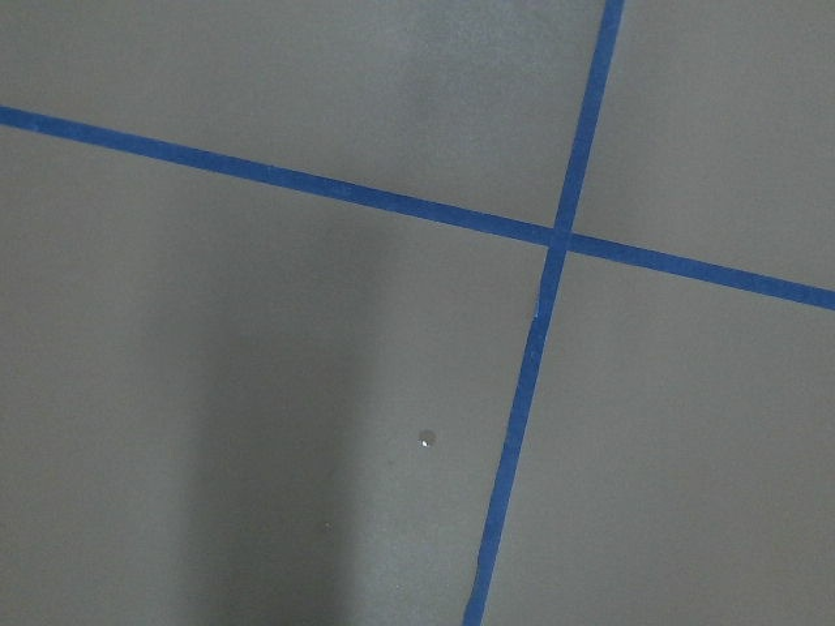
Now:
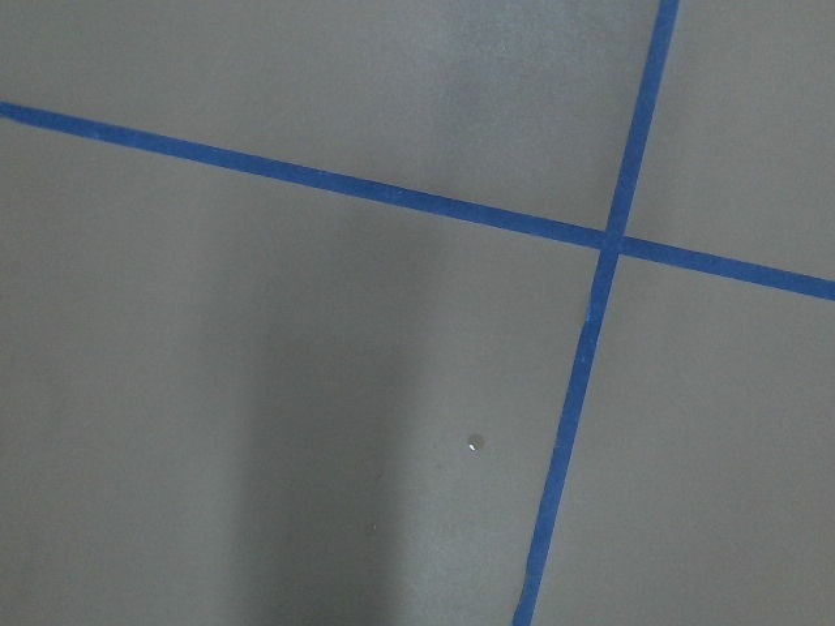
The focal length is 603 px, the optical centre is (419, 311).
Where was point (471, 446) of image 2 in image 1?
[423, 442]
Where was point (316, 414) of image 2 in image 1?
[266, 412]
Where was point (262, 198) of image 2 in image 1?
[209, 194]
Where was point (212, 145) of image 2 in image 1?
[156, 139]
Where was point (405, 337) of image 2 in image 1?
[355, 334]
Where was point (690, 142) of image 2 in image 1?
[635, 141]
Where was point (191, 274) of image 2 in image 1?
[135, 271]
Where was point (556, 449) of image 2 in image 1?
[506, 443]
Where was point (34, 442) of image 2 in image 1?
out of view
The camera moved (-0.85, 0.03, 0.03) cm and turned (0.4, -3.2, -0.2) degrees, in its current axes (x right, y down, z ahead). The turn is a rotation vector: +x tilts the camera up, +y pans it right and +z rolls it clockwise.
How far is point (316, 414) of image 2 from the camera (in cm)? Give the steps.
Same point in image 1: (266, 412)
Lens distortion: small
Without the rotation = (266, 412) rotated by (-0.4, 3.2, 0.2) degrees = (301, 415)
Shift in x = 301 - 316 = -15 px
Pixels from centre = 301 - 419 = -118 px
Depth = (focal length * move right - pixels from centre * move ahead) / shift = (603 * (-0.85) - (-118) * 0.03) / (-15) = (-512.55 - (-3.54)) / (-15) = -509.01 / (-15) = 33.9 cm
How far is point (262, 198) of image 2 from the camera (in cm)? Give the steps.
Same point in image 1: (209, 194)
Lens distortion: small
Without the rotation = (209, 194) rotated by (-0.4, 3.2, 0.2) degrees = (247, 200)
Shift in x = 247 - 262 = -15 px
Pixels from centre = 247 - 419 = -172 px
Depth = (focal length * move right - pixels from centre * move ahead) / shift = (603 * (-0.85) - (-172) * 0.03) / (-15) = (-512.55 - (-5.16)) / (-15) = -507.39 / (-15) = 33.8 cm
